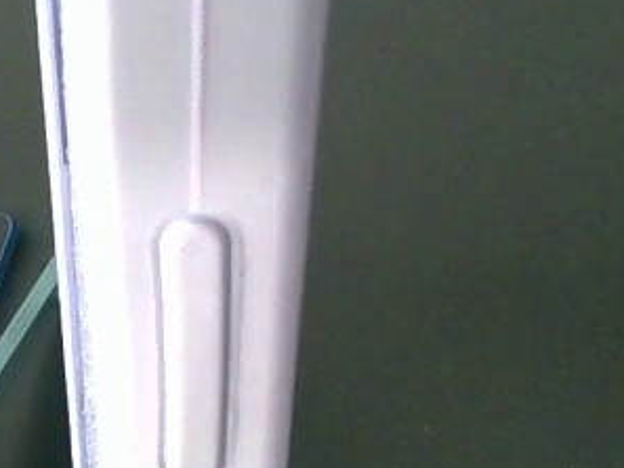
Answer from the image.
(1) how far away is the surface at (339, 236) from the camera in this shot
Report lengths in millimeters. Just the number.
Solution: 343
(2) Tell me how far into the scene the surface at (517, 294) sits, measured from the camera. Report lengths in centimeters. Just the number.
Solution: 30.0
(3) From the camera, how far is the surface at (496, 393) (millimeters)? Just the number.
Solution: 284
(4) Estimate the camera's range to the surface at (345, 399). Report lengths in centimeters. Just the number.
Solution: 30.4
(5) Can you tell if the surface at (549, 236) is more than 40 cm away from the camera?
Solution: Nope.
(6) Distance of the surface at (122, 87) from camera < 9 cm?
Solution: Yep.
